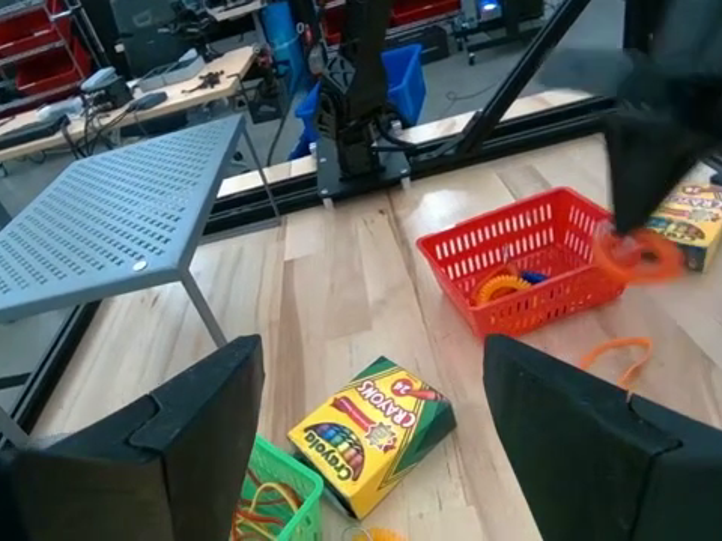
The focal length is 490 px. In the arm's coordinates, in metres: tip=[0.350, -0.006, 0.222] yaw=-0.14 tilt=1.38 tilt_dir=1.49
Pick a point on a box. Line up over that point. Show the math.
Box: pixel (373, 430)
Where the gripper would land: below the picture
Error right in the picture ≈ -0.040 m
Error up in the picture ≈ 0.145 m
Picture right, in the arm's axes = (cos(yaw), sin(yaw)) = (cos(-0.14), sin(-0.14)) = (0.990, -0.140)
Picture up, in the arm's axes = (-sin(yaw), cos(yaw)) = (0.140, 0.990)
Move = error right × picture right + error up × picture up = -0.040 × (0.990, -0.140) + 0.145 × (0.140, 0.990) = (-0.019, 0.149) m
New position = tip + move = (0.350, -0.006) + (-0.019, 0.149) = (0.331, 0.143) m
Distance to move = √((-0.019)² + 0.149²) = 0.150 m
Lined up already (within 0.02 m)? 0.150 ≥ 0.02, so no
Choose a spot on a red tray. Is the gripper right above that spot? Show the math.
Red tray: pixel (540, 230)
Where the gripper would land: below the picture
Error right in the picture ≈ 0.142 m
Error up in the picture ≈ 0.335 m
Picture right, in the arm's axes = (cos(yaw), sin(yaw)) = (cos(-0.14), sin(-0.14)) = (0.990, -0.140)
Picture up, in the arm's axes = (-sin(yaw), cos(yaw)) = (0.140, 0.990)
Move = error right × picture right + error up × picture up = 0.142 × (0.990, -0.140) + 0.335 × (0.140, 0.990) = (0.187, 0.312) m
New position = tip + move = (0.350, -0.006) + (0.187, 0.312) = (0.537, 0.306) m
Distance to move = √(0.187² + 0.312²) = 0.364 m
Lined up (within 0.02 m)? 0.364 ≥ 0.02, so no
